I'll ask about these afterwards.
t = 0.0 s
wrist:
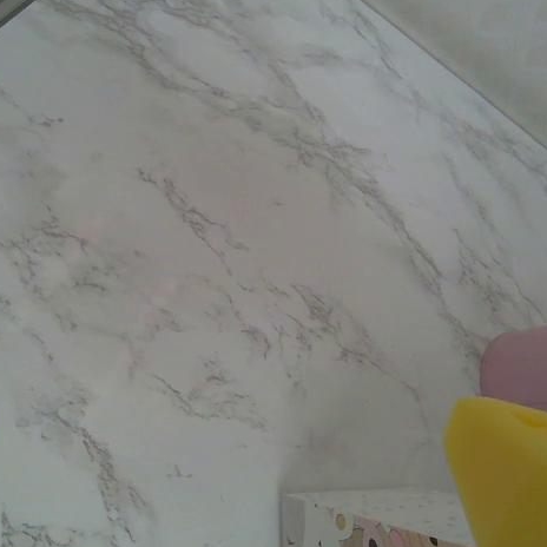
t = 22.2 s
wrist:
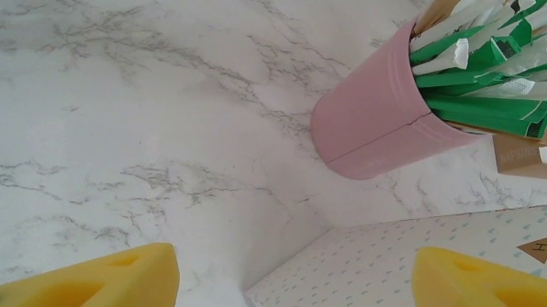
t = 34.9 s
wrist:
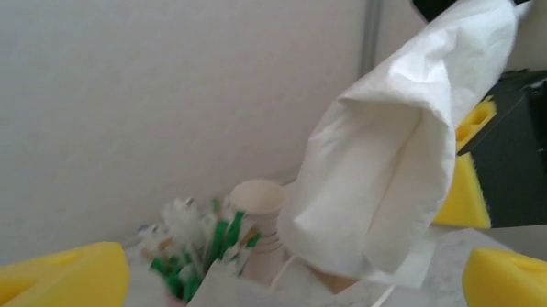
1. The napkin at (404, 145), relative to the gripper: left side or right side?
right
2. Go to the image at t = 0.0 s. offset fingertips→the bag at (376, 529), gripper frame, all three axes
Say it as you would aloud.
seven centimetres to the right, thirteen centimetres down and six centimetres forward
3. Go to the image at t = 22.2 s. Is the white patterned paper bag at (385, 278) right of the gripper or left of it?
right
